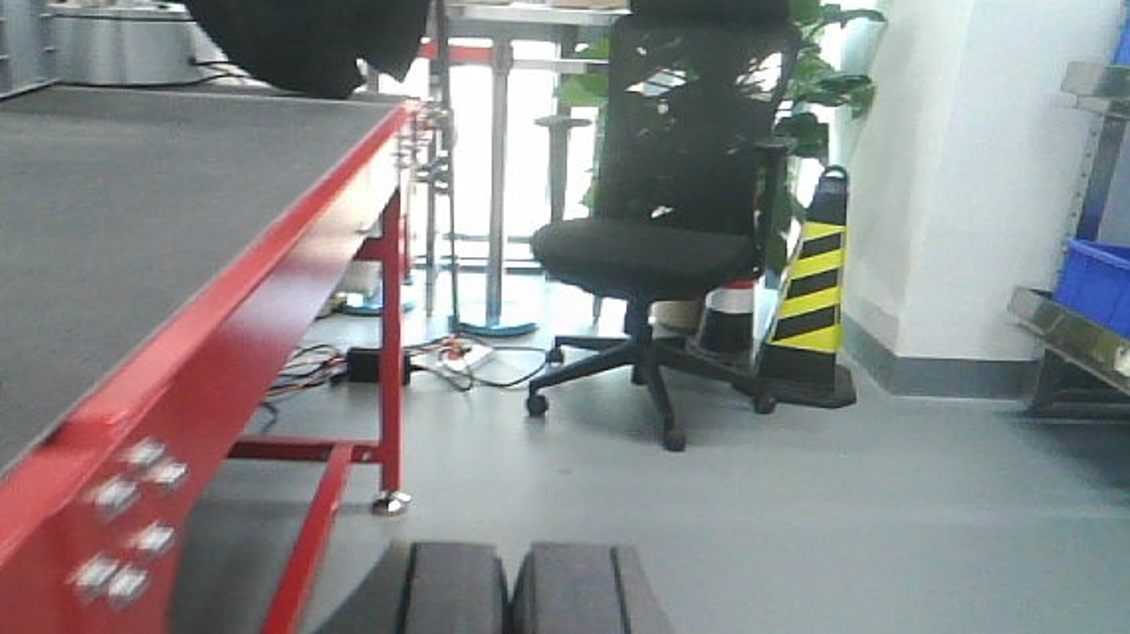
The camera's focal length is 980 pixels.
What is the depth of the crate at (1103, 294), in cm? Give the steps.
Physical size ~ 16.5 cm
Opposite edges: (1100, 321), (1110, 246)
Apparent size = sqrt((1110 - 1100)**2 + (321 - 246)**2) = 76 px
Depth = focal length * physical size / apparent size = 980 * 16.5 / 76 = 212.8 cm
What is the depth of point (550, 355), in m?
2.798
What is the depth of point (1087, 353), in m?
2.165
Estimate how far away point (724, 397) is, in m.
2.637
